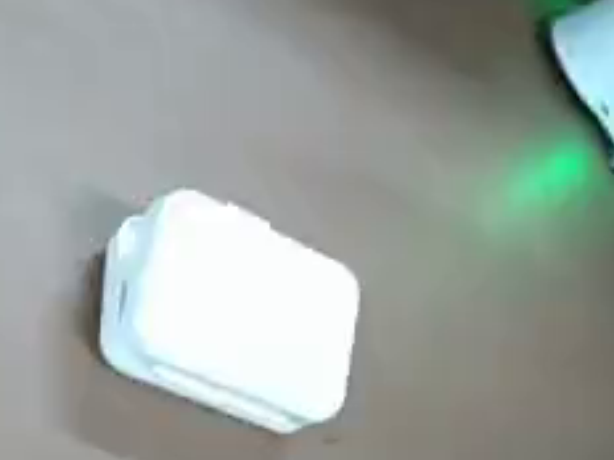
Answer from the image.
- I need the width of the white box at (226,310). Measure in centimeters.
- 11.3 cm.
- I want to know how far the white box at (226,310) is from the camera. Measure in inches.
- 16.4 in.
